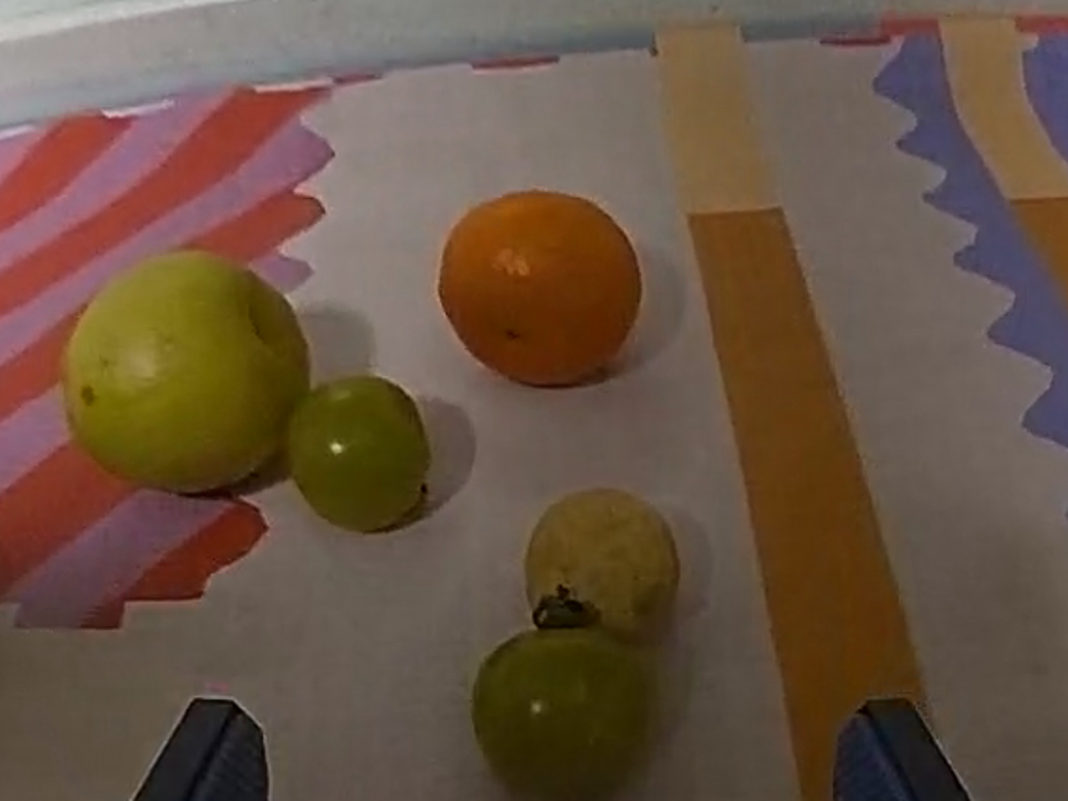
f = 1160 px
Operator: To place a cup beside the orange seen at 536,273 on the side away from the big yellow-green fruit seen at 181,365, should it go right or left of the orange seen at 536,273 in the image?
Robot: right
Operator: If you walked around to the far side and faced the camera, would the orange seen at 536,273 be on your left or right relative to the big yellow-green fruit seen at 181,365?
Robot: left
